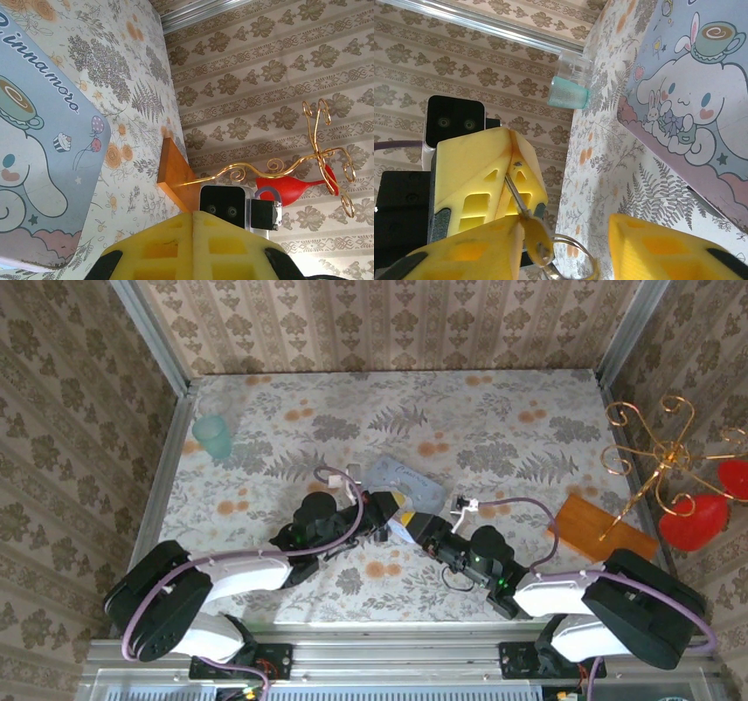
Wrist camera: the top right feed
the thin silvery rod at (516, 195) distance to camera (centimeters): 9.7
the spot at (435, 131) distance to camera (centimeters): 16.3
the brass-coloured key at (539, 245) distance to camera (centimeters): 9.8
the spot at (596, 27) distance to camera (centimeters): 67.9
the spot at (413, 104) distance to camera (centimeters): 68.1
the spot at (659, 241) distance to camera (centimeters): 7.2
